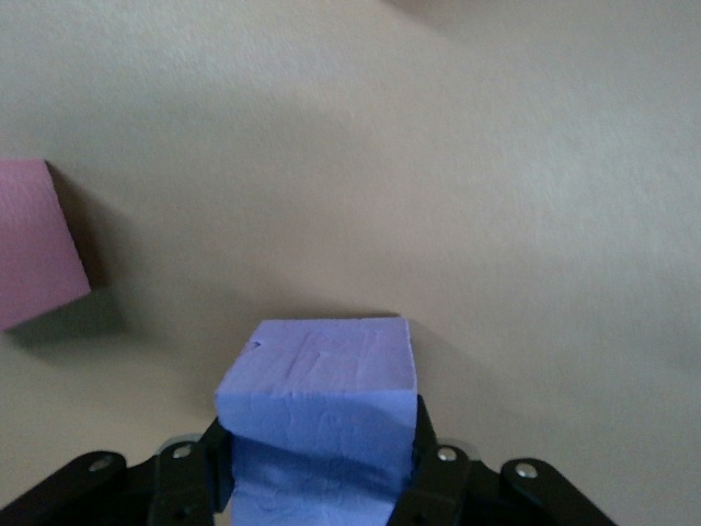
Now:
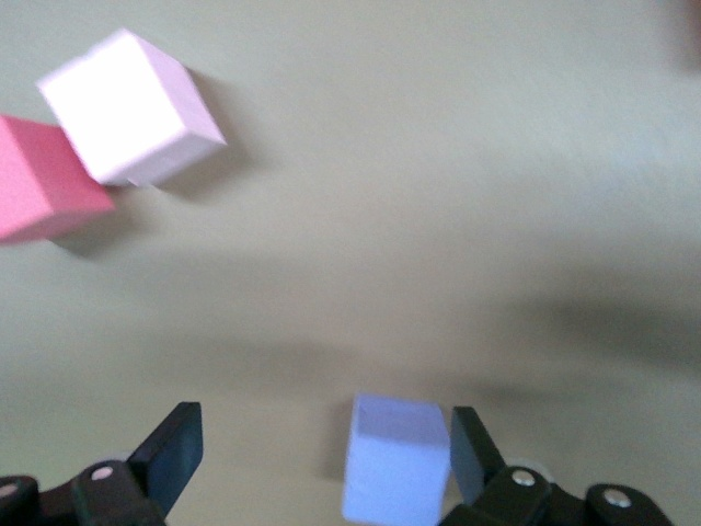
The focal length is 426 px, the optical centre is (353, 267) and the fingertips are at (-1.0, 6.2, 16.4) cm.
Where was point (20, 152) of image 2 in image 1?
out of view
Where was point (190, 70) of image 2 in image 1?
[48, 164]
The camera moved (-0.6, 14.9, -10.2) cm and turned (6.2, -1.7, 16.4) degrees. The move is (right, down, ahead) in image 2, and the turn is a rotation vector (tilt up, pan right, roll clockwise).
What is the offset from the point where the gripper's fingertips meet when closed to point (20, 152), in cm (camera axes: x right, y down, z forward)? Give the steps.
Same point in image 1: out of view, so can't triangulate
Depth by eye ≈ 24.0 cm
Right of the camera ≈ -19.0 cm
Down from the camera ≈ -6.5 cm
Offset = (right, down, depth) - fingertips = (-19.0, -6.5, 24.0) - (-1.0, 6.2, 16.4) = (-18.0, -12.7, 7.6) cm
Between the fingers? no
